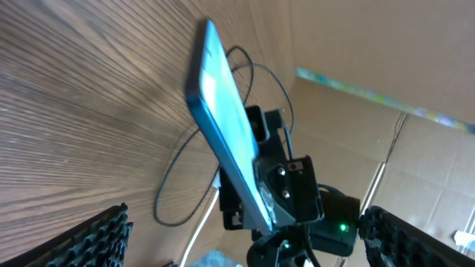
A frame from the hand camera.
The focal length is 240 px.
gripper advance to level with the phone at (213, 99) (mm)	32
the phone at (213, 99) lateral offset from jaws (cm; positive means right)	-1
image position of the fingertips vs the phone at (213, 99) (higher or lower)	lower
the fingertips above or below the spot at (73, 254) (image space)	above
